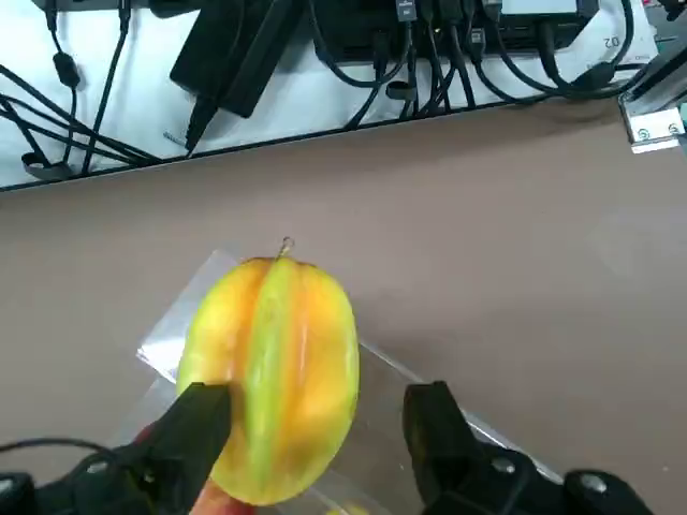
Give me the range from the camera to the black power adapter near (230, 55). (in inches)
14 inches or so.

